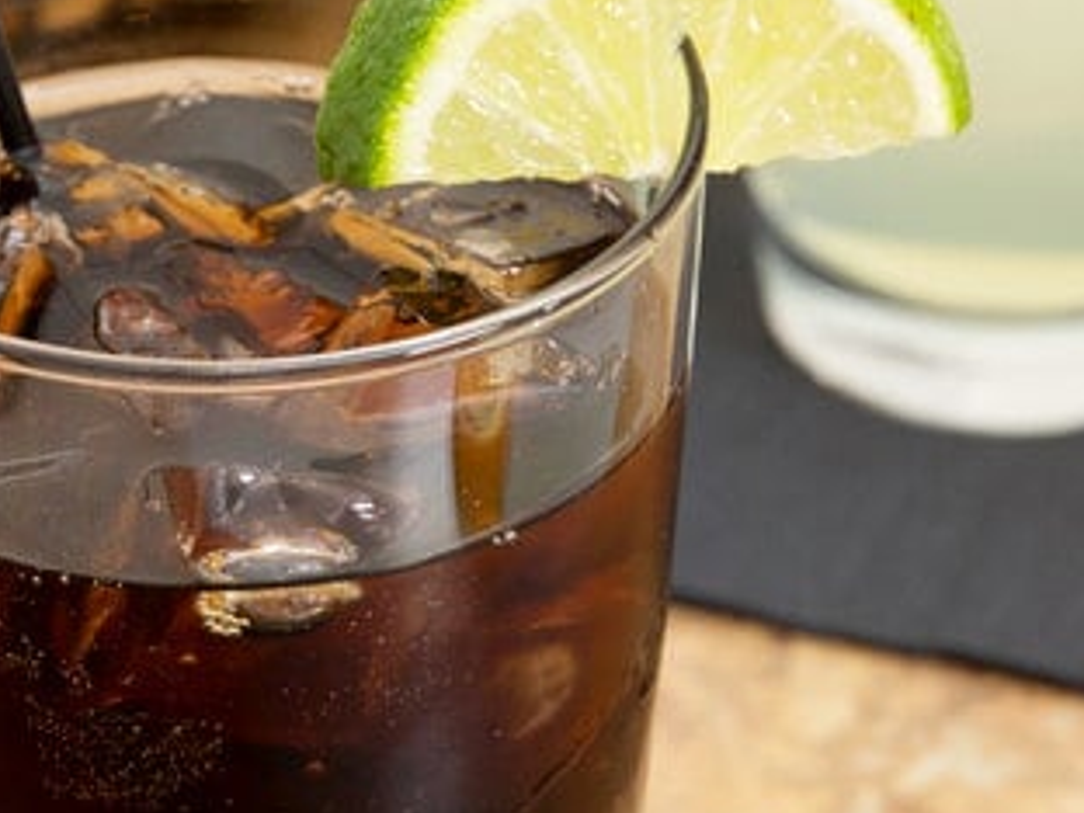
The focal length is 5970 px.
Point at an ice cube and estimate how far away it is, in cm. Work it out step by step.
Location: (488, 231)
Endpoints: (338, 227), (634, 220)
Span in the image = sqrt((634 - 338)**2 + (227 - 220)**2) = 296 px
Actual span ~ 2.4 cm
Distance from the camera = focal length * actual span / span in the image = 5970 * 2.4 / 296 = 48.4 cm
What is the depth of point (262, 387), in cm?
44.7
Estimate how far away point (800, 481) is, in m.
0.682
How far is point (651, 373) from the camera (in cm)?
47.4
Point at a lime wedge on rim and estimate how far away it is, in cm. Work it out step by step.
Location: (613, 15)
Endpoints: (335, 64), (932, 1)
Span in the image = sqrt((932 - 335)**2 + (64 - 1)**2) = 600 px
Actual span ~ 4.8 cm
Distance from the camera = focal length * actual span / span in the image = 5970 * 4.8 / 600 = 47.8 cm
